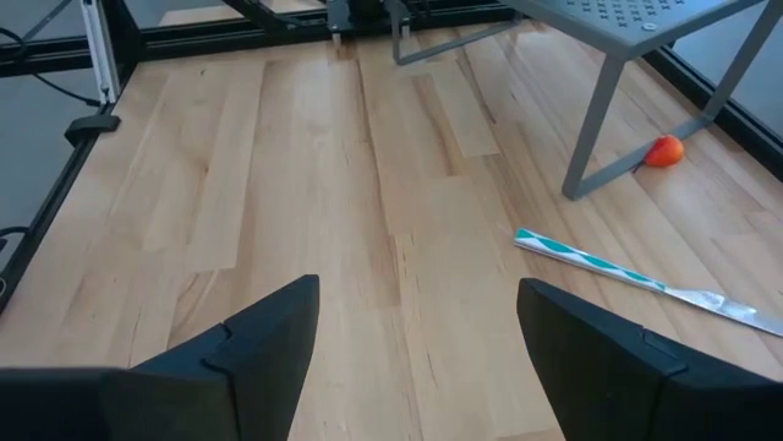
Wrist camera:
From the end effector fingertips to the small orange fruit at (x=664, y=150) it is 15.6 in.
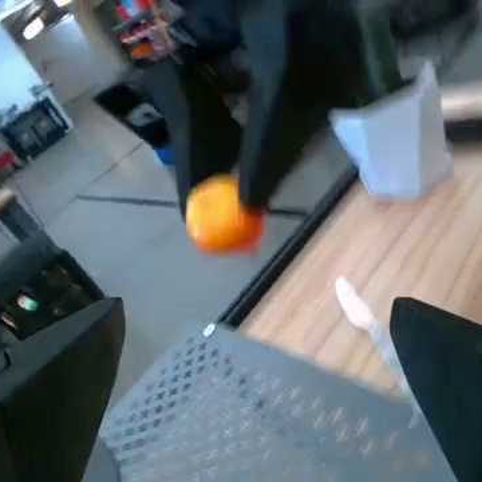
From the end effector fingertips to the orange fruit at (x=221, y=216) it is 2.5 in.
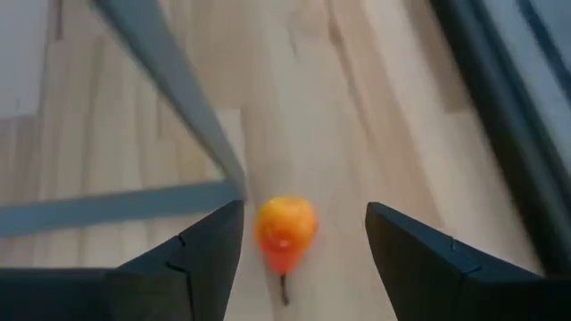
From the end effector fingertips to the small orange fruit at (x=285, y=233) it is 0.8 in.
